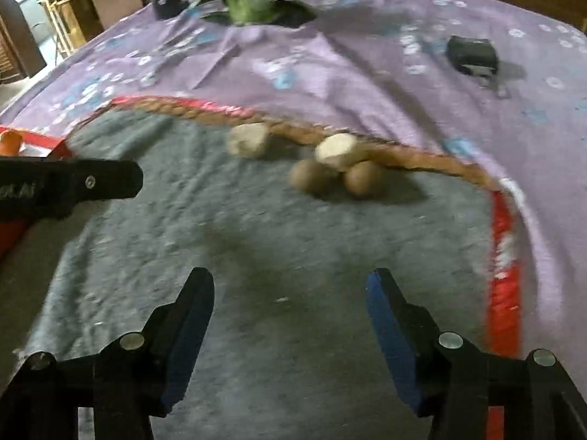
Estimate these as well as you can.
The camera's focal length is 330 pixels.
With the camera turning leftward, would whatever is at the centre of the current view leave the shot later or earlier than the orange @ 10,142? earlier
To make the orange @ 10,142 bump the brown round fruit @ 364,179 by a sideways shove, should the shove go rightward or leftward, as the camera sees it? rightward
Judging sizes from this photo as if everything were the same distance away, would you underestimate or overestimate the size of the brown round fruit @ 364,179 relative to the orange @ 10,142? overestimate
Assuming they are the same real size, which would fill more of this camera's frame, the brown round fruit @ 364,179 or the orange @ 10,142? the brown round fruit
